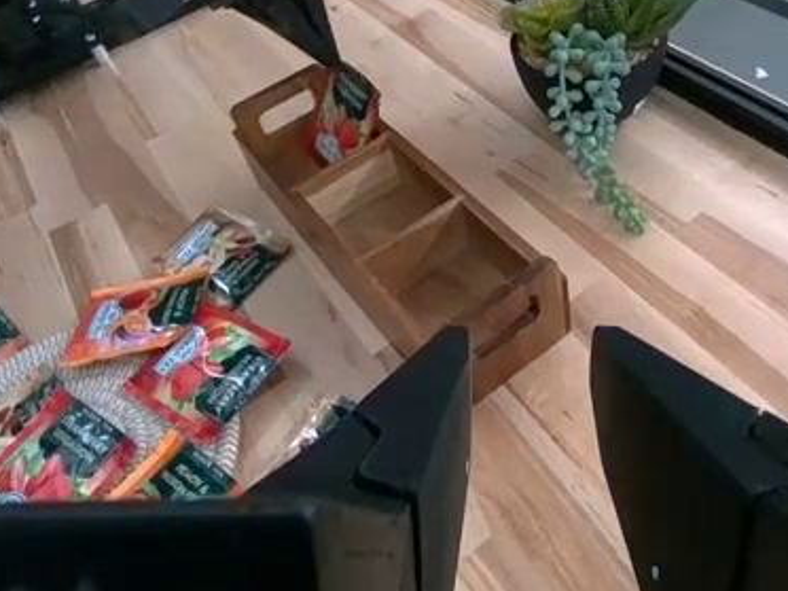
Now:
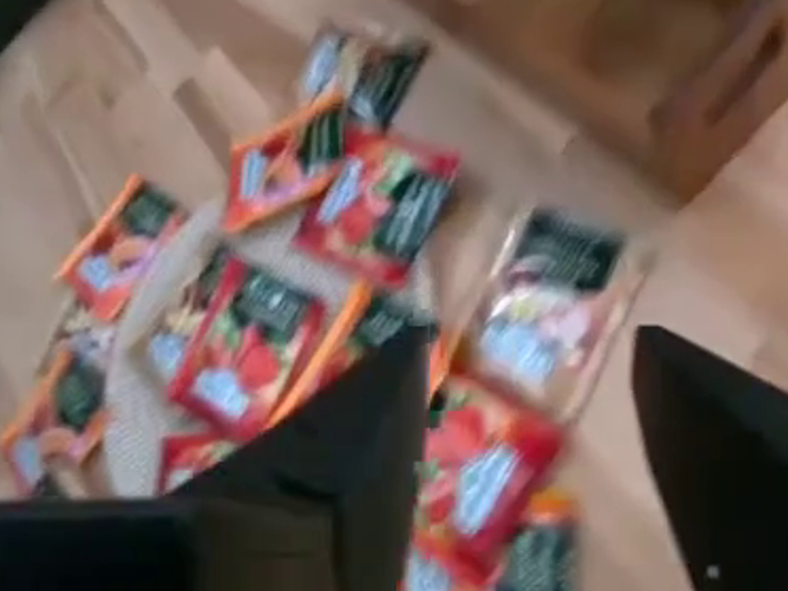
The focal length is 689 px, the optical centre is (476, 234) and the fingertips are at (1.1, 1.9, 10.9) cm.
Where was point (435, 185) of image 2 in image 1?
[263, 363]
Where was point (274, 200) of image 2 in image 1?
[118, 346]
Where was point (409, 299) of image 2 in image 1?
[215, 455]
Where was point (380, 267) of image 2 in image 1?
[196, 423]
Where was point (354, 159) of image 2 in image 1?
[201, 327]
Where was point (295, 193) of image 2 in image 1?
[139, 344]
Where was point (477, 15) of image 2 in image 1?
[331, 237]
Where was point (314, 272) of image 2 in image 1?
[135, 417]
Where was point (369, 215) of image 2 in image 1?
[200, 376]
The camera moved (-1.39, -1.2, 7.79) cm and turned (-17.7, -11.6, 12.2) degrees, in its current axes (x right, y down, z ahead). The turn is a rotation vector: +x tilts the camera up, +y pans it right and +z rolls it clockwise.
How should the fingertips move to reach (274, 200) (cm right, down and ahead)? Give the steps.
Same point in image 1: (118, 346)
Lens distortion: small, but the parallax is too slight for a reliable depth
Estimated depth ≈ 34.5 cm
Right of the camera = (x - centre x) × depth / focal length = (274 - 476) × 34.5 / 689 = -10.1 cm
Down from the camera = (y - centre y) × depth / focal length = (200 - 234) × 34.5 / 689 = -1.7 cm
Offset = (right, down, depth) - fingertips = (-10.1, -1.7, 34.5) - (1.1, 1.9, 10.9) = (-11.2, -3.6, 23.6) cm
Between the fingers? no
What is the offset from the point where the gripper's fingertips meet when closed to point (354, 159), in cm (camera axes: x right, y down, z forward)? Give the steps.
Same point in image 1: (201, 327)
Lens distortion: small
Corrected for the turn = (201, 327) rotated by (17.7, 11.6, -12.2) degrees = (355, 153)
Shift in y = 153 - 159 = -6 px, too small to triangulate
Estimated depth ≈ 33.3 cm
Right of the camera = (x - centre x) × depth / focal length = (354 - 476) × 33.3 / 689 = -5.9 cm
Down from the camera = (y - centre y) × depth / focal length = (159 - 234) × 33.3 / 689 = -3.6 cm
Offset = (right, down, depth) - fingertips = (-5.9, -3.6, 33.3) - (1.1, 1.9, 10.9) = (-7.0, -5.5, 22.4) cm
Between the fingers? no
